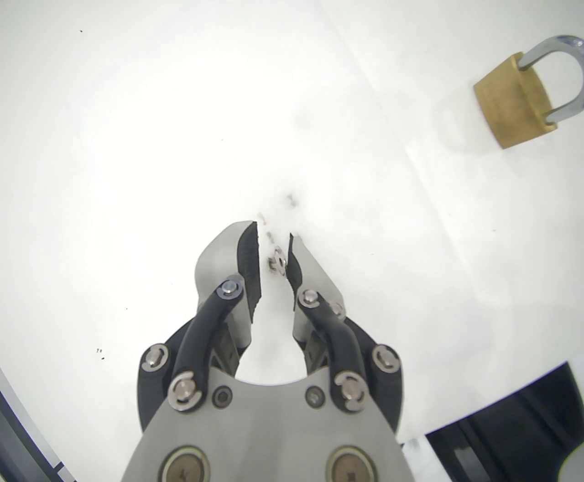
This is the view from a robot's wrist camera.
Question: Next, the distance between the key at (277, 261) and the point at (312, 35).
a: 6.1 cm
b: 22.8 cm
c: 14.7 cm
d: 9.5 cm
Answer: c

Question: Kindly provide the distance between the point at (96, 30) and the point at (480, 376).
a: 12.0 cm
b: 21.5 cm
c: 69.5 cm
d: 38.7 cm
Answer: d

Question: The key at (277, 261): more than 36 cm from the lens or not?
a: No
b: Yes
Answer: a

Question: So which is further, the point at (401, 322) or the point at (75, 253)?
a: the point at (401, 322)
b: the point at (75, 253)
Answer: b

Question: How far back from the lens is the point at (312, 35)?
a: 13.2 cm
b: 6.1 cm
Answer: a

Question: Under 30 cm from the camera, the point at (241, 107)?
a: No
b: Yes
Answer: b

